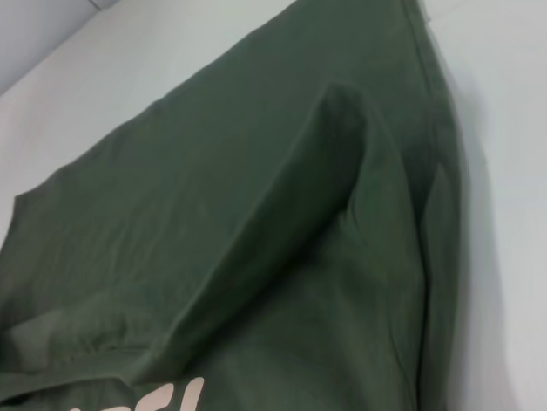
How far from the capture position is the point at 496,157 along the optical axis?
268 millimetres

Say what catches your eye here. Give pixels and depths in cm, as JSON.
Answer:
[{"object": "shirt", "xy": [255, 224], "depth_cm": 31.6}]

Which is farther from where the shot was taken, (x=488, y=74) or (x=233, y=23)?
(x=233, y=23)

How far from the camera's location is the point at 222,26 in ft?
1.94

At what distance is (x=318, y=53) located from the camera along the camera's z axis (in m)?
0.43

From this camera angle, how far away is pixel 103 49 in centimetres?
84.6

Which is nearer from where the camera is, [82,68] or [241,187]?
[241,187]

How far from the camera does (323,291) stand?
0.28 m

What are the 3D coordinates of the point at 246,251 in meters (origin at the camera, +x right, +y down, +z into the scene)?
(-0.016, 0.028, 0.316)

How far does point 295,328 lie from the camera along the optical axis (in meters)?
0.28

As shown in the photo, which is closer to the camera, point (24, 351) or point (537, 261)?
point (537, 261)

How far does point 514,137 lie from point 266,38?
290mm

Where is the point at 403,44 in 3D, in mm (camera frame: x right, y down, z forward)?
(89, -109, 362)

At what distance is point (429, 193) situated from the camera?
0.28 metres

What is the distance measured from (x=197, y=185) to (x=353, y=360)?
8.72 inches

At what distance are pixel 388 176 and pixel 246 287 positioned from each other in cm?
10.5

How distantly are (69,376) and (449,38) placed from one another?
35.4 centimetres

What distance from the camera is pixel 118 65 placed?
0.75 metres
